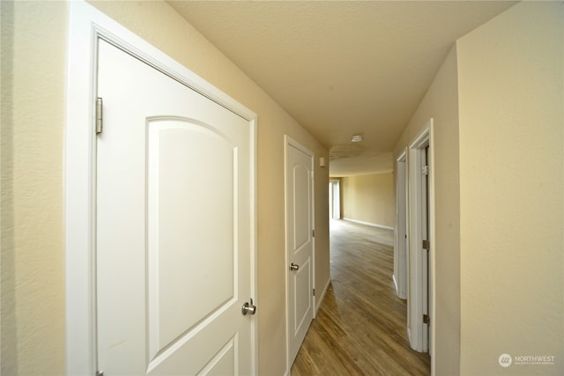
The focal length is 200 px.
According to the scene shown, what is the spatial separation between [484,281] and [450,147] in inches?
25.2

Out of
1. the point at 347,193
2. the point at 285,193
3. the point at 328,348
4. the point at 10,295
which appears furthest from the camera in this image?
the point at 347,193

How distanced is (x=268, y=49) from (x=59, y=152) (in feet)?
3.10

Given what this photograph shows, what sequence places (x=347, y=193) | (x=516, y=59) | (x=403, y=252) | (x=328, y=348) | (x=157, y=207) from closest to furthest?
1. (x=157, y=207)
2. (x=516, y=59)
3. (x=328, y=348)
4. (x=403, y=252)
5. (x=347, y=193)

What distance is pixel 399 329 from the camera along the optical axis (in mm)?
2277

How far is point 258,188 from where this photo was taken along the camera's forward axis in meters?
1.30

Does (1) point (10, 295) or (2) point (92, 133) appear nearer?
(1) point (10, 295)

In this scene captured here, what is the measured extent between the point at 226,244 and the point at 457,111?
129cm

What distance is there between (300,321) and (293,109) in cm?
212

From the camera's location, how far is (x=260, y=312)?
129 cm

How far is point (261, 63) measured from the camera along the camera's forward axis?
3.69 feet

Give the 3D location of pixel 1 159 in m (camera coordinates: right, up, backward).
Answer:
(-0.57, 0.06, -0.40)

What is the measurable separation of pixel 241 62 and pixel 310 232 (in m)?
1.91

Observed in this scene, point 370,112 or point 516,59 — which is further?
point 370,112

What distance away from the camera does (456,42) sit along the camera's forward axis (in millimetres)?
949

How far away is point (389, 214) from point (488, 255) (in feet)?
26.1

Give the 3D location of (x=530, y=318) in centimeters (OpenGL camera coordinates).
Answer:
(100, -53, -80)

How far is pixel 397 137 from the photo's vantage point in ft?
9.20

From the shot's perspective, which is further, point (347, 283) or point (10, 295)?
point (347, 283)

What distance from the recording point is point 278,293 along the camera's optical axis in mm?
1556

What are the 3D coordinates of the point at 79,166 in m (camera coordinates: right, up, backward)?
(-0.50, 0.05, -0.49)

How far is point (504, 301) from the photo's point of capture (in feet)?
2.76

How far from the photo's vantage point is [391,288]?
3.26m
